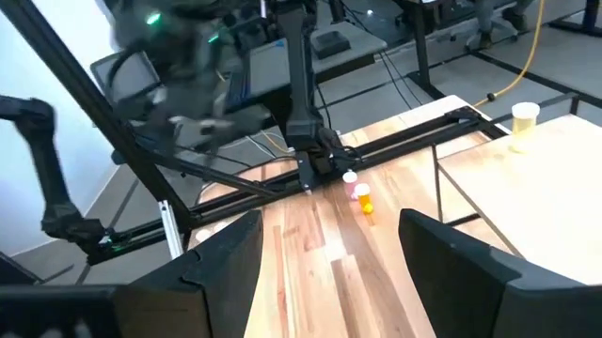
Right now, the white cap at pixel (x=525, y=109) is 14.9 in from the gripper tips.
